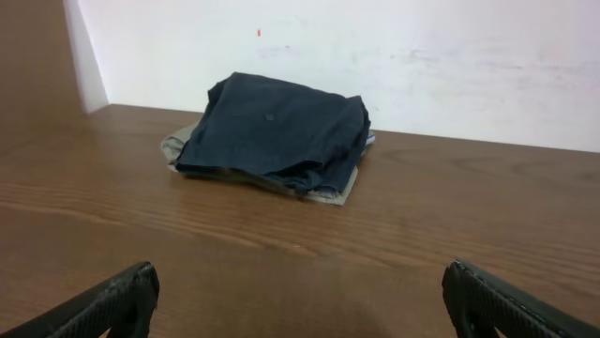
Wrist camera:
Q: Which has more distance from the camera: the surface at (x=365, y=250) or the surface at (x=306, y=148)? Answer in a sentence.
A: The surface at (x=306, y=148) is further away.
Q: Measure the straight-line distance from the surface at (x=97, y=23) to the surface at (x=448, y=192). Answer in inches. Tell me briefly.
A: Approximately 27.8 inches.
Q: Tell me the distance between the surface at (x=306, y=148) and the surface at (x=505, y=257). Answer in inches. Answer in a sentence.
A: I get 10.1 inches.
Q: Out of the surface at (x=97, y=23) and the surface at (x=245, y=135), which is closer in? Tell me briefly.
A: The surface at (x=245, y=135), I think.
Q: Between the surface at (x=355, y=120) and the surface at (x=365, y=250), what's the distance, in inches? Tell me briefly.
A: Just about 7.6 inches.
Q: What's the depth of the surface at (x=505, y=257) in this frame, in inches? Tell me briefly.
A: About 13.0 inches.
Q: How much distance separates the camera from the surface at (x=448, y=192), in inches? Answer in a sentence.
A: The depth is 17.1 inches.
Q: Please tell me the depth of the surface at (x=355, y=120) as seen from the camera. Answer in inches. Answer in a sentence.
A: It's about 17.3 inches away.
